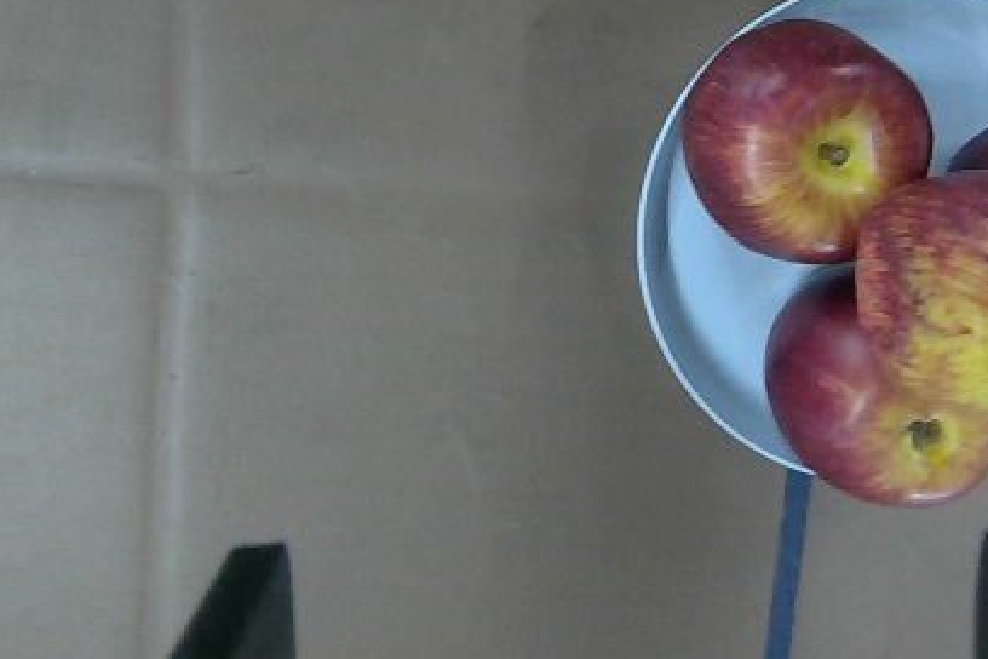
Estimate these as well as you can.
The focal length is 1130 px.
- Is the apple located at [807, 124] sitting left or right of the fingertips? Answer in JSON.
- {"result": "right"}
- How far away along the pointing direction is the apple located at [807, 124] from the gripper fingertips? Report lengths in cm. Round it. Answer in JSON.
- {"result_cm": 18}
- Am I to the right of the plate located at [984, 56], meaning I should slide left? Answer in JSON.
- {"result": false}
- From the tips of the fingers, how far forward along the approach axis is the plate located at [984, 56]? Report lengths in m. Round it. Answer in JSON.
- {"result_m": 0.26}
